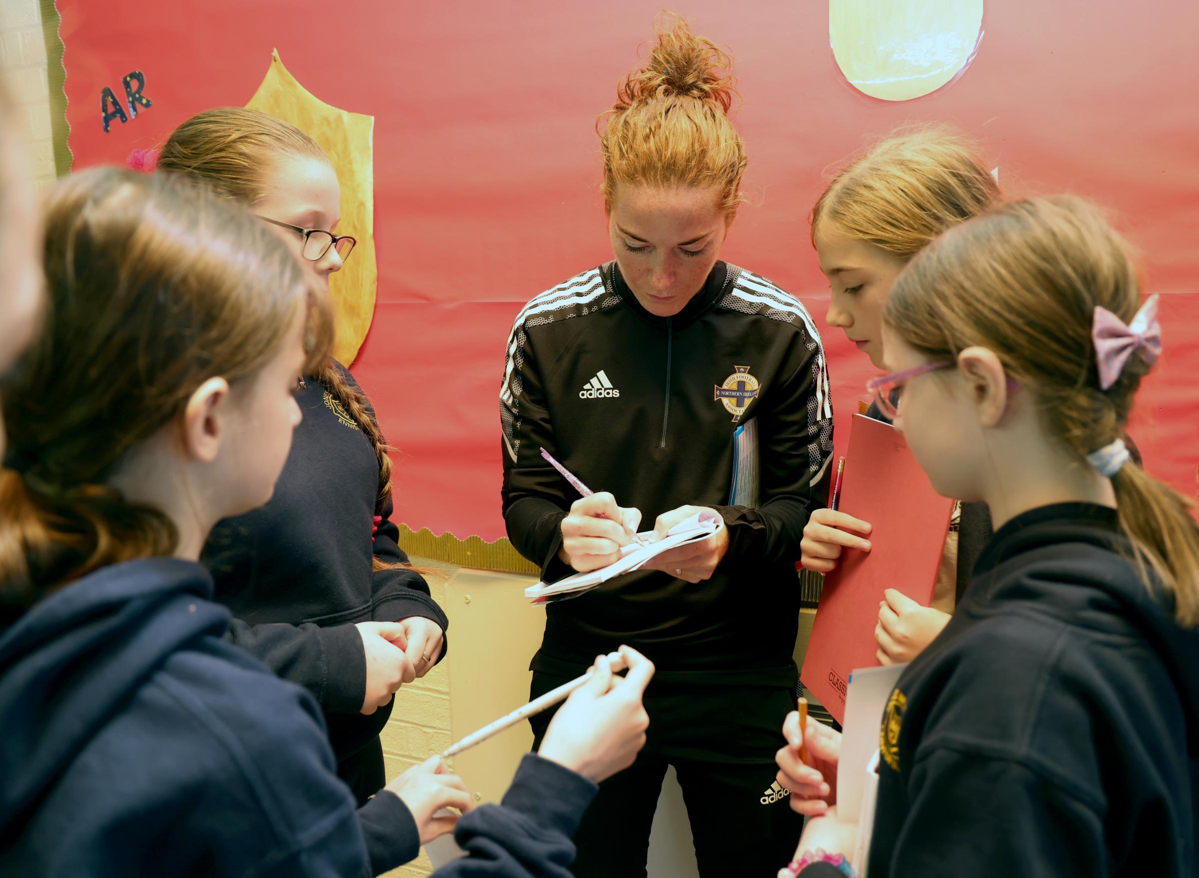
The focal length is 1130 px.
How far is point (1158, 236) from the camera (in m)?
1.290
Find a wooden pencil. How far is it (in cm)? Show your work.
Pixel: (530, 708)
Opposite edges: (444, 756), (624, 658)
Size in the image = √((624 - 444)² + (756 - 658)²) = 205 px
Actual size ≈ 16.7 cm
Distance = focal length · actual size / size in the image = 1130 · 16.7 / 205 = 92.1 cm
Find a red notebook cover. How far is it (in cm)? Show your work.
Pixel: (886, 562)
Opposite edges: (831, 712), (905, 442)
Size in the image = √((905 - 831)² + (712 - 442)²) = 280 px
Actual size ≈ 26.5 cm
Distance = focal length · actual size / size in the image = 1130 · 26.5 / 280 = 106.9 cm
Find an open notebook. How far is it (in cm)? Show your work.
Pixel: (631, 558)
Opposite edges: (525, 596), (720, 517)
Size in the image = √((720 - 525)² + (596 - 517)²) = 210 px
Actual size ≈ 20.1 cm
Distance = focal length · actual size / size in the image = 1130 · 20.1 / 210 = 108.2 cm
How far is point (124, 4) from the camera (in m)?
1.770
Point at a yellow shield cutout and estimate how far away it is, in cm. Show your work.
Pixel: (354, 193)
Opposite edges: (277, 52), (356, 354)
Size in the image = √((356 - 277)² + (354 - 52)²) = 312 px
Actual size ≈ 46.0 cm
Distance = focal length · actual size / size in the image = 1130 · 46.0 / 312 = 166.6 cm
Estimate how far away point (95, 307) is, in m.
0.677
